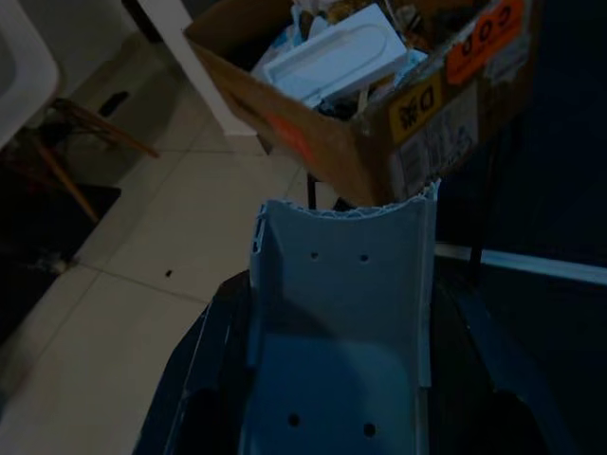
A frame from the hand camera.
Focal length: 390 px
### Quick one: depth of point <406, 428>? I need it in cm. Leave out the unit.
8.7

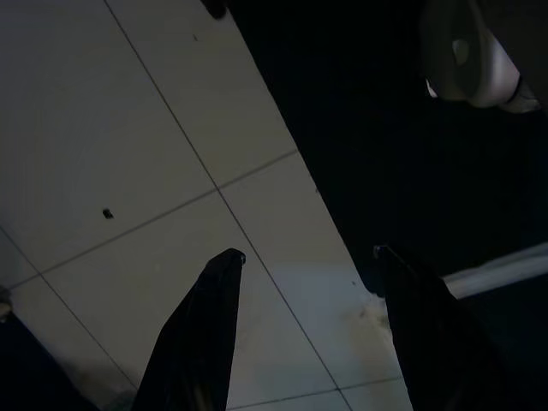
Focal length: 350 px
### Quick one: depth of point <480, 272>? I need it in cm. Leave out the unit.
56.3

